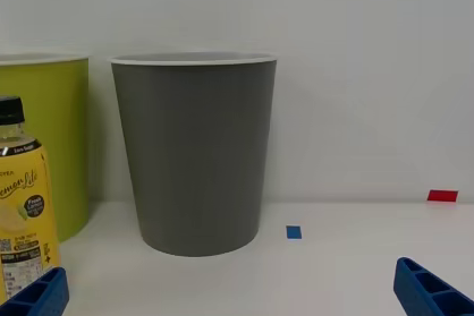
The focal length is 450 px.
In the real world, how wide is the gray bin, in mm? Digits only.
169
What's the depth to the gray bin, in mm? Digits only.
489
